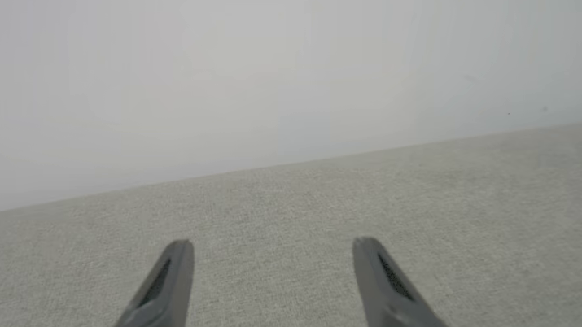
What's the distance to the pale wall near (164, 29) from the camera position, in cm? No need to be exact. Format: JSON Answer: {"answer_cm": 49}
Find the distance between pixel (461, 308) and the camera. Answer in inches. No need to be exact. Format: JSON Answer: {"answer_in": 9}
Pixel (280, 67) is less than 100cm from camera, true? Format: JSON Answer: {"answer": true}
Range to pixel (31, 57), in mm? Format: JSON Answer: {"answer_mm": 465}
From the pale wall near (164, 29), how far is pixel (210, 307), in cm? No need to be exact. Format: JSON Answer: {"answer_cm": 37}
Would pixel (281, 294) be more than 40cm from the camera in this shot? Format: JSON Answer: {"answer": false}
